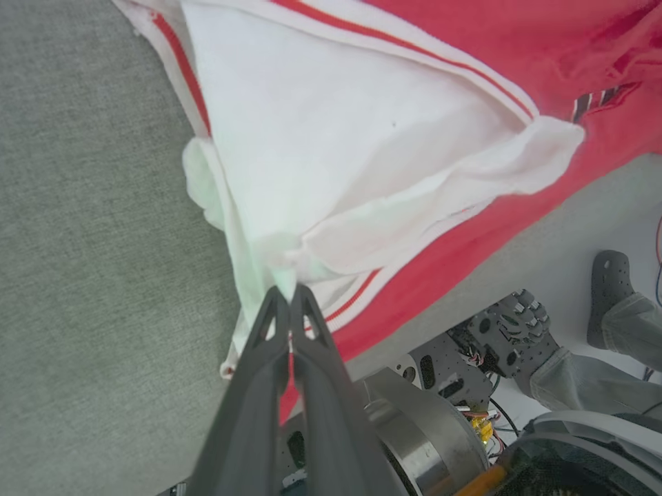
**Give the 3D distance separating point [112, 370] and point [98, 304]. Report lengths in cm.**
3.2 centimeters

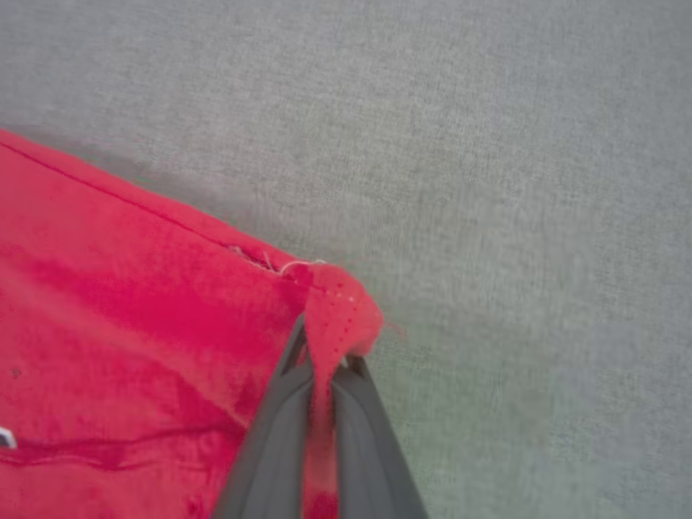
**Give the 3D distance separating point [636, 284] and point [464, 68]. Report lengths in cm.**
12.9 centimeters

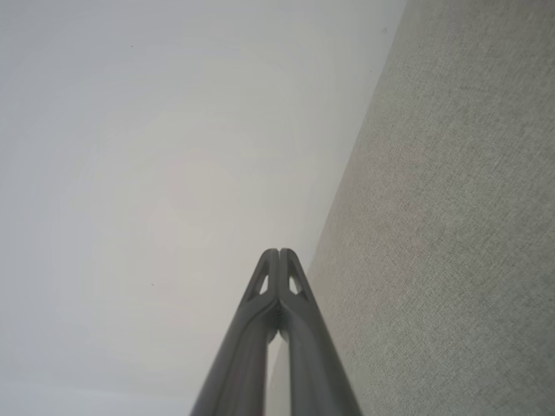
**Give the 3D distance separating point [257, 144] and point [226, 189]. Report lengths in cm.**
10.8 centimeters

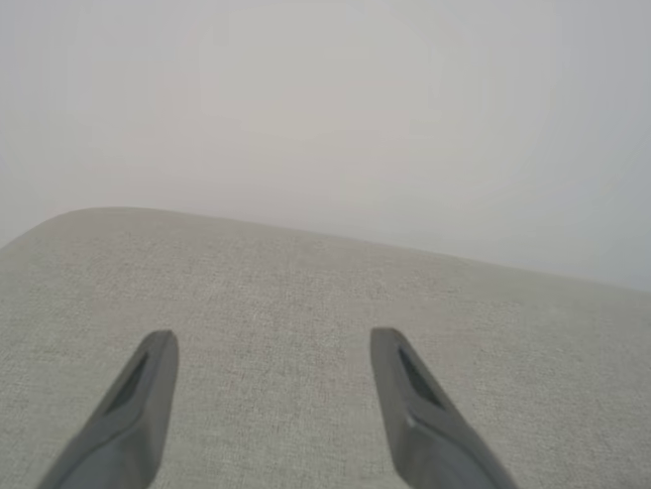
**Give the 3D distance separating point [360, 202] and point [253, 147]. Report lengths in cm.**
16.2 centimeters

